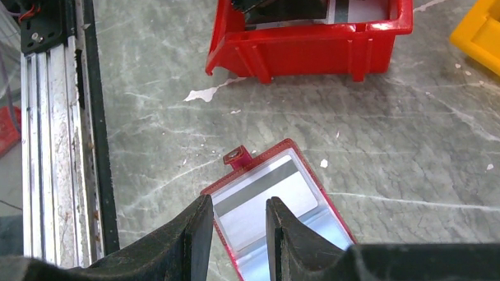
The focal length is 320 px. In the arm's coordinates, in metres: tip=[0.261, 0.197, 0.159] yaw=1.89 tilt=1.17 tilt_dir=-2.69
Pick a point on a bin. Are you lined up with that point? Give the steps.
Bin: at (357, 49)
Going straight down, the gripper lands at: (294, 224)
Gap right in the picture ≈ 0.062 m
Gap up in the picture ≈ 0.133 m
Picture right, in the arm's axes = (cos(yaw), sin(yaw)) = (cos(1.89), sin(1.89)) = (-0.314, 0.949)
Picture up, in the arm's axes = (-sin(yaw), cos(yaw)) = (-0.949, -0.314)
Move = gap right × picture right + gap up × picture up = 0.062 × (-0.314, 0.949) + 0.133 × (-0.949, -0.314) = (-0.146, 0.017) m
Goal = tip + move = (0.261, 0.197) + (-0.146, 0.017) = (0.115, 0.214) m
Length of the move = √((-0.146)² + 0.017²) = 0.147 m
Lined up (within 0.02 m)? 0.147 ≥ 0.02, so no
